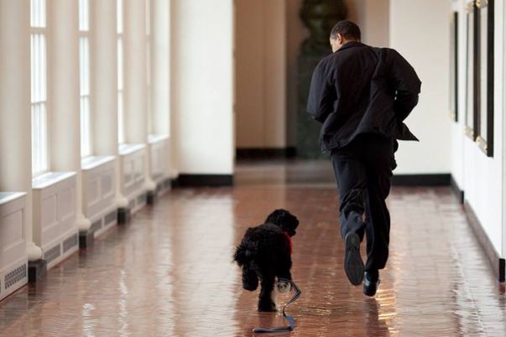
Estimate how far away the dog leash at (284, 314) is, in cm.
1218.7
